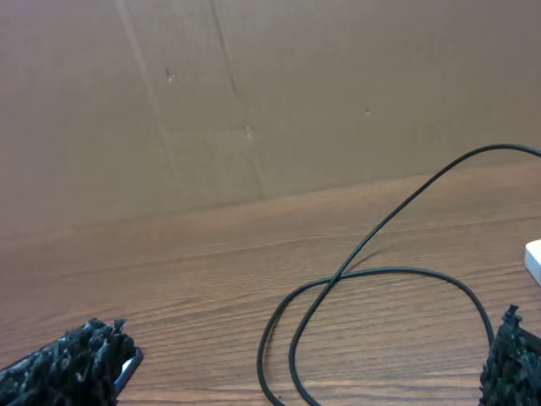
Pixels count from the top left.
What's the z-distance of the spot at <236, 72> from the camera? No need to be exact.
59 cm
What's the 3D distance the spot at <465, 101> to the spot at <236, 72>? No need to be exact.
35 cm
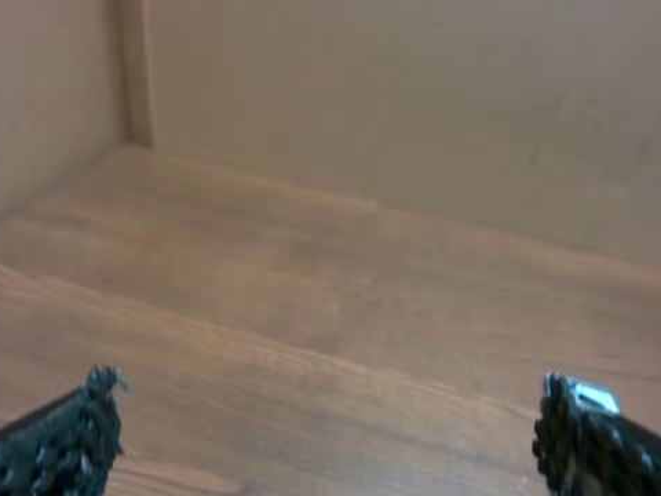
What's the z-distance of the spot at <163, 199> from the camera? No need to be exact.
72 cm
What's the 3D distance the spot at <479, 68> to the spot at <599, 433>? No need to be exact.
68 cm
